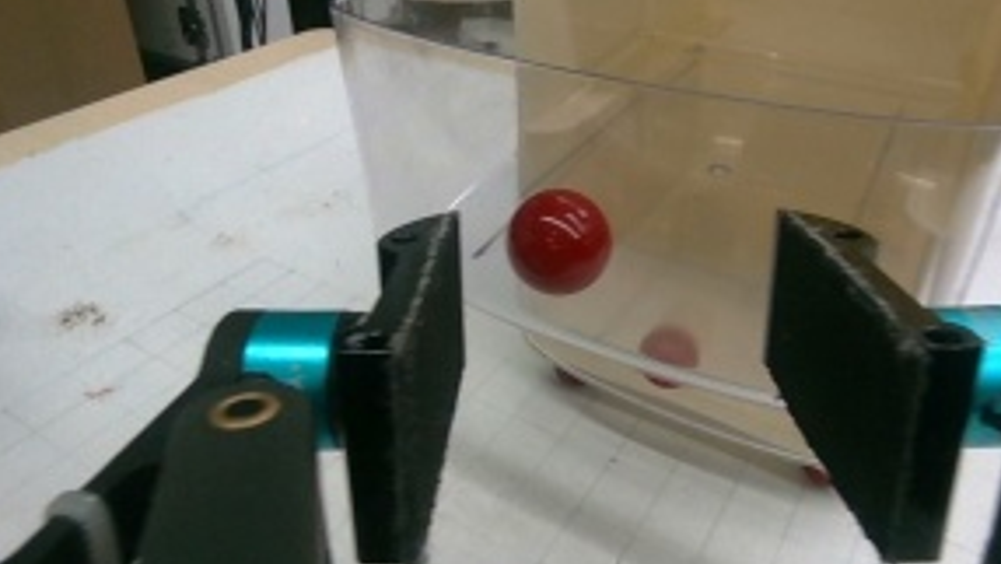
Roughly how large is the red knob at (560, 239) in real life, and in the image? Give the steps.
Actual size ≈ 1.6 cm
Edges: (560, 190), (560, 292)
Size in the image = 292 − 190 = 102 px
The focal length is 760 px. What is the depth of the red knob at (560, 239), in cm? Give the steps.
Depth = focal length × actual size / size in the image = 760 × 1.6 / 102 = 11.9 cm
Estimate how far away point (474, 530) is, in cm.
22.9
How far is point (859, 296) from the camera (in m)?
0.079
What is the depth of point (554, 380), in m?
0.287
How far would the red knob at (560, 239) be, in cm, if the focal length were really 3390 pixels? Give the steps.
Depth = focal length × actual size / size in the image = 3390 × 1.6 / 102 = 53.2 cm
